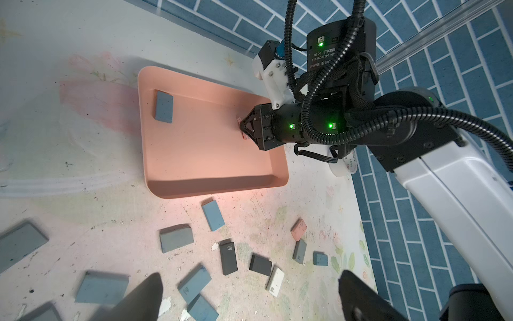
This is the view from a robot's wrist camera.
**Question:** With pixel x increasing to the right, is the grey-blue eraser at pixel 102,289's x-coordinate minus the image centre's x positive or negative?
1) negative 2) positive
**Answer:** 1)

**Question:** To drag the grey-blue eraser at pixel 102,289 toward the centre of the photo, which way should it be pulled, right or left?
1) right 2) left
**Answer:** 1)

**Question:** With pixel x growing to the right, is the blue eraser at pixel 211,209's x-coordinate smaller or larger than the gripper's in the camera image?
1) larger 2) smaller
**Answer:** 2)

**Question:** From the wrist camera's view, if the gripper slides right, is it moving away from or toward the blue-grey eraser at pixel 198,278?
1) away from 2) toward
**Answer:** 1)

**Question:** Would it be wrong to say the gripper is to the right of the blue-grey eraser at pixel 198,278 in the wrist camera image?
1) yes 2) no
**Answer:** 2)

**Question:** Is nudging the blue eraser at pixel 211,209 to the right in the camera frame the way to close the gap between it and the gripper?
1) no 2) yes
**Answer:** 2)

